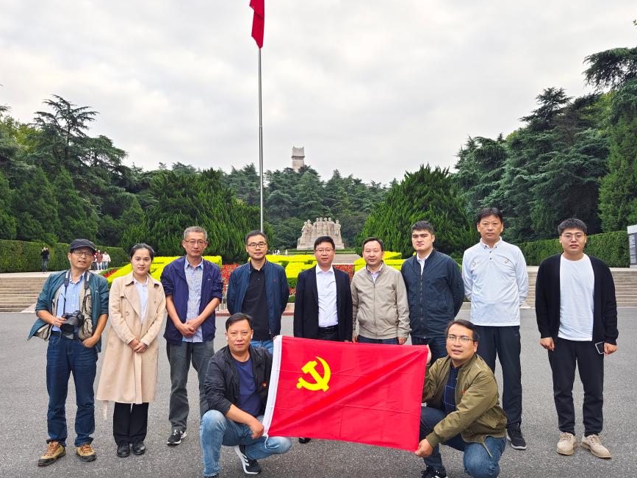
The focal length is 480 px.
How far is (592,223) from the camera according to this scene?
3105 centimetres

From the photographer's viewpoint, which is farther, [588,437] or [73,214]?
[73,214]

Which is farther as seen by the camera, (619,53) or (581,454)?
(619,53)

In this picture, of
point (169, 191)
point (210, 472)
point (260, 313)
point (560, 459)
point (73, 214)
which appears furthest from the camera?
point (73, 214)

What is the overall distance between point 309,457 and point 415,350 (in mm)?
1252

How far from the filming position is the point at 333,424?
3.53 m

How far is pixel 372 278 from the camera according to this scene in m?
4.48

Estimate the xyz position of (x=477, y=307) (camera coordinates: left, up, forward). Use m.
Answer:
(-1.42, -0.61, 4.28)

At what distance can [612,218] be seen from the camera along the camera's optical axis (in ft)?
86.2

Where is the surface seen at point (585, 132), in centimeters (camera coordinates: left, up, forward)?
(-1719, 690, 3100)

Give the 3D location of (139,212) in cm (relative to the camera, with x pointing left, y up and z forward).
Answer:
(1492, 224, 3965)

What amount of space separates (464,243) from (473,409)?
18.0 meters

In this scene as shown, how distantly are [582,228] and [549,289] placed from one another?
23.1 inches

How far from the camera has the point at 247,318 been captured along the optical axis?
11.5 feet

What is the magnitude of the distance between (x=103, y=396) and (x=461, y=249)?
18166 mm

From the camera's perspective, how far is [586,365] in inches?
159

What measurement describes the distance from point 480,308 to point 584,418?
1182 millimetres

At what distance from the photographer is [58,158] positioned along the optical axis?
127 ft

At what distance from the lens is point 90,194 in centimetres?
4017

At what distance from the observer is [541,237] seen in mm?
33458

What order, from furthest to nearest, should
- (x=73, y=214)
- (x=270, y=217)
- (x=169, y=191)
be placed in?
(x=270, y=217)
(x=73, y=214)
(x=169, y=191)

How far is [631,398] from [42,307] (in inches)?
235
